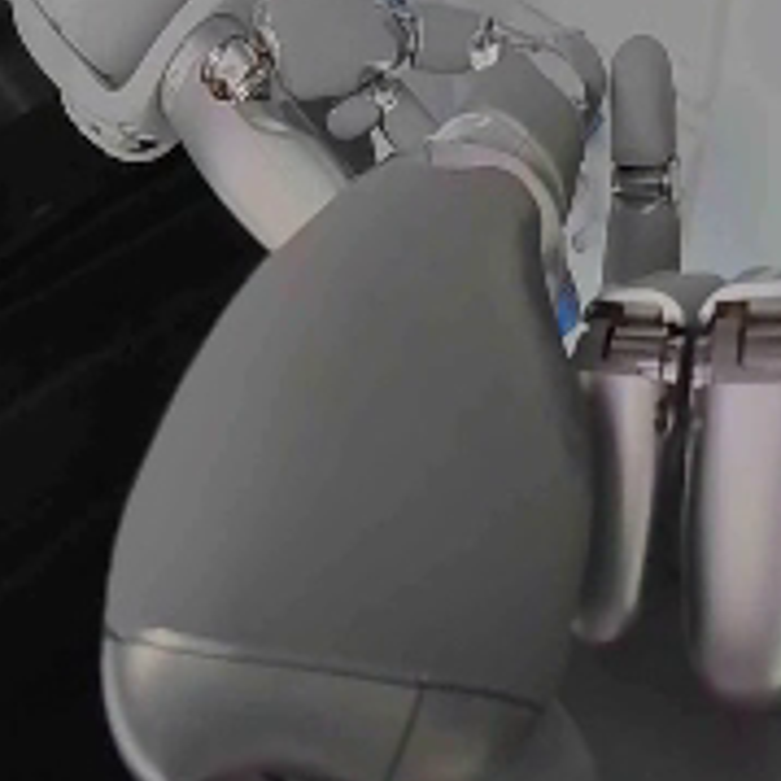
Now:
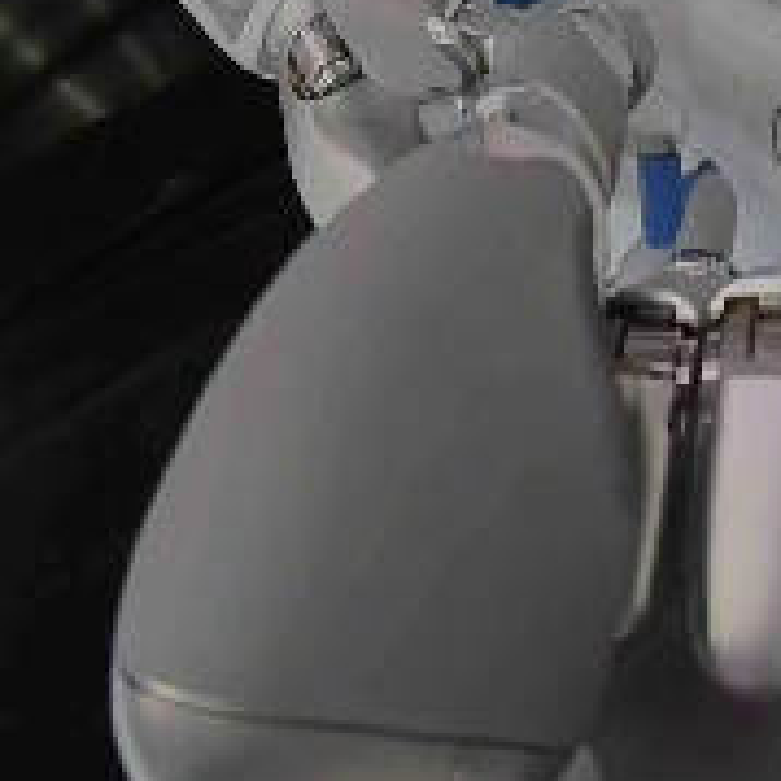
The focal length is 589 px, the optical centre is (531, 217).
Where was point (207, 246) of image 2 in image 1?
[77, 274]
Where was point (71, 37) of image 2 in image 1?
out of view
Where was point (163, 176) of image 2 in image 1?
[30, 205]
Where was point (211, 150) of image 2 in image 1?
[77, 176]
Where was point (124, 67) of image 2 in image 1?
out of view
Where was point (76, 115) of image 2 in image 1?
out of view
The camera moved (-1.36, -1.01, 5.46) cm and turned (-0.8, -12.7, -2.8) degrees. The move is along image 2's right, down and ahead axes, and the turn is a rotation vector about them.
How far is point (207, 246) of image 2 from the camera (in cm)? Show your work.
In image 1: (77, 274)
Lens distortion: too large to triangulate
Depth ≈ 106.4 cm
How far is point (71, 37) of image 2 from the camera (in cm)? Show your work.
In image 1: out of view, so can't triangulate
Depth ≈ 93.3 cm
